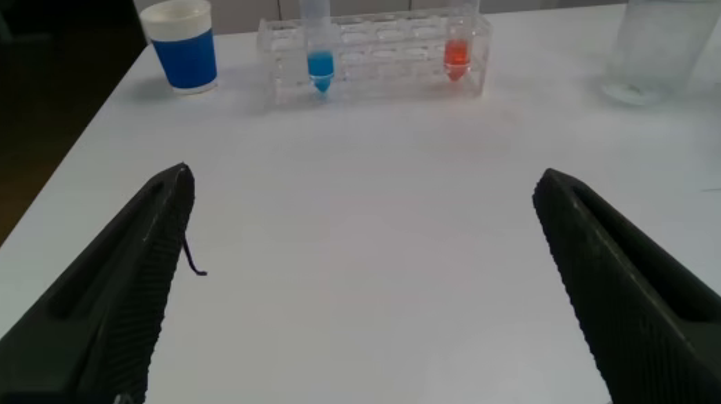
(1) How wide do my fingers need to spread to hold the blue-banded paper cup?
Solution: Something like 6.3 centimeters.
(2) Please estimate the real-world length of the blue-banded paper cup, taking its longest visible dimension.
Solution: Best guess, 10.5 centimeters.
(3) Camera-to-blue-banded paper cup range?
Solution: Around 46.6 centimeters.
